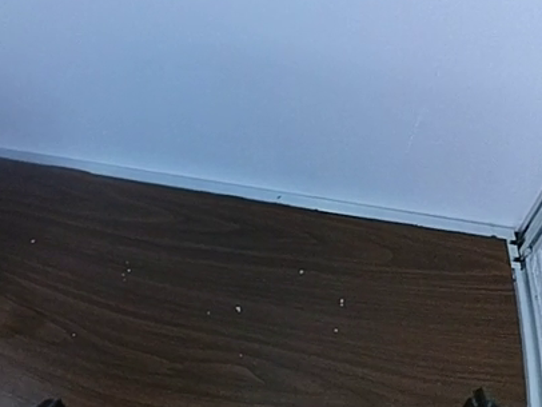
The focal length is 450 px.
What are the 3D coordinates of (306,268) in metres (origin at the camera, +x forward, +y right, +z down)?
(0.519, 0.041, 0.075)

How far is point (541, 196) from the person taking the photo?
52.9 centimetres

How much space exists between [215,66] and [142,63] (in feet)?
0.30

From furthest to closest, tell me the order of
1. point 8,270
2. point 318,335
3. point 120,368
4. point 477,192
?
point 477,192, point 8,270, point 318,335, point 120,368

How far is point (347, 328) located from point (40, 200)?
436 millimetres

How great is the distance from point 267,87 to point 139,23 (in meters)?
0.16

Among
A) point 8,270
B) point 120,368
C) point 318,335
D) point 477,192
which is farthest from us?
point 477,192

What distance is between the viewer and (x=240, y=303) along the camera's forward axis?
483 mm

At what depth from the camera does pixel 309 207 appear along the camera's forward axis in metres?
0.58

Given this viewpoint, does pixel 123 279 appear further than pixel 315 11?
Yes

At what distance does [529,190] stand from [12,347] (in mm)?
651

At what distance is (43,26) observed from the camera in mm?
486

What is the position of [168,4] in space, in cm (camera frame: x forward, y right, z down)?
(44.8, -10.9, -21.4)

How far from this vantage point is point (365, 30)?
431 millimetres

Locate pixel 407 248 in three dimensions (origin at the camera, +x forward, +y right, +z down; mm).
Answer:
(542, 169, 56)

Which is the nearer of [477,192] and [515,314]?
[515,314]

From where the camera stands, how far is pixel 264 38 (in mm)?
458

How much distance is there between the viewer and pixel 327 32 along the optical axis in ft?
1.45

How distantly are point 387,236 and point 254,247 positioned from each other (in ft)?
0.55

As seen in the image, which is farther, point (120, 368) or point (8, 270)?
point (8, 270)

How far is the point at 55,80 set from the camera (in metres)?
0.54

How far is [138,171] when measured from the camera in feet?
2.03

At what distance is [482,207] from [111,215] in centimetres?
48.9
